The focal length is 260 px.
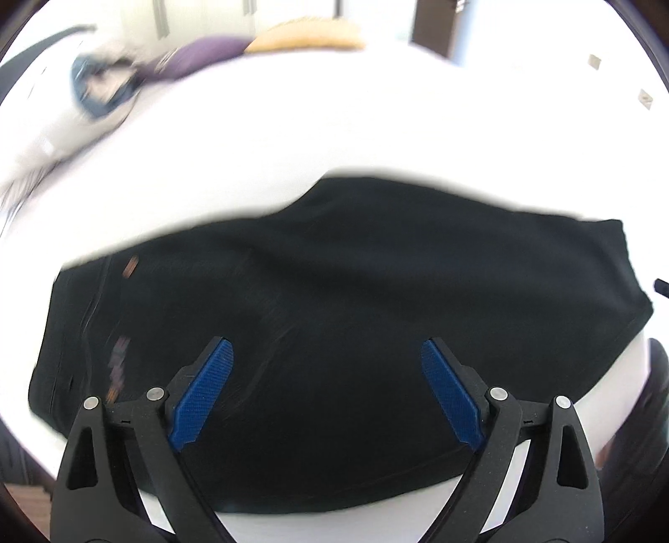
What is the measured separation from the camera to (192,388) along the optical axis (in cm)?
8.0

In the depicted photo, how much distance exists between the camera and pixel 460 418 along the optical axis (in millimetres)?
78

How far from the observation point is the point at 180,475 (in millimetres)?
40

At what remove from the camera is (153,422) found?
56mm

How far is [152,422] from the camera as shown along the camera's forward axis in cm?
5.6

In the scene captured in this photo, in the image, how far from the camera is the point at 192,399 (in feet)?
0.251

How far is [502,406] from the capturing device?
68mm

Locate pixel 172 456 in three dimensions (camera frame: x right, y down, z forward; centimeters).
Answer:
(-4.2, 4.6, 4.5)

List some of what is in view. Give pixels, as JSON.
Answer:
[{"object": "black pants", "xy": [335, 318]}, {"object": "white bed", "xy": [376, 125]}]

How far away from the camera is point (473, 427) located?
0.067 metres
